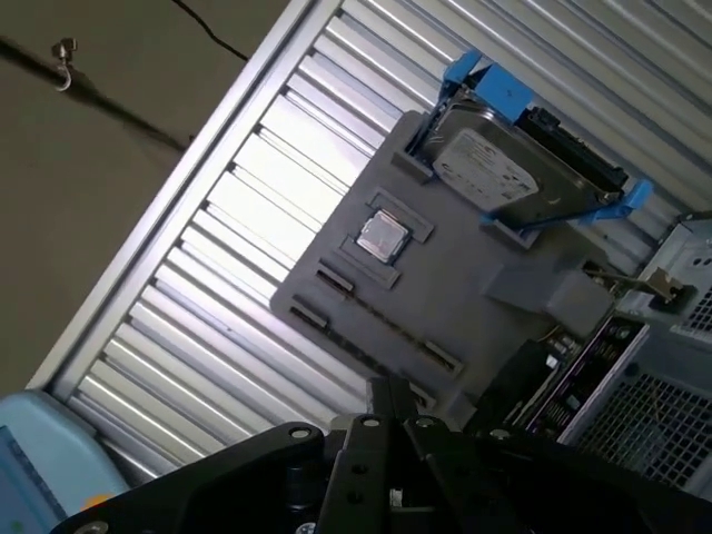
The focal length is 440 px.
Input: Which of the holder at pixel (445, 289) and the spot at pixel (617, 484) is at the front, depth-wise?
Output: spot at pixel (617, 484)
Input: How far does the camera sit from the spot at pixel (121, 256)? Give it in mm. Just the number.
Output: 372
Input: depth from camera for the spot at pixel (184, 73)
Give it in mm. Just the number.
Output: 1123
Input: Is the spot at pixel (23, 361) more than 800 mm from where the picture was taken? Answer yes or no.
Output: yes
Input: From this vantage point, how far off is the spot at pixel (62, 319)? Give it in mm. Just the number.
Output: 1164
